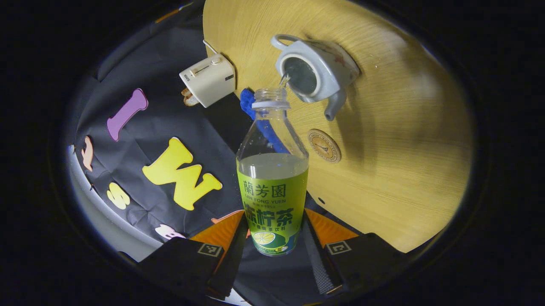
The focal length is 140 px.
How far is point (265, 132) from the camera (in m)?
0.10
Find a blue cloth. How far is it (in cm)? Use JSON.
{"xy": [247, 94], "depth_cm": 38.6}
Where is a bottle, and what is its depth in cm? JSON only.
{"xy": [271, 154], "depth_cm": 9.3}
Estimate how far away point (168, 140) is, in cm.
45.0
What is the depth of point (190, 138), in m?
0.48
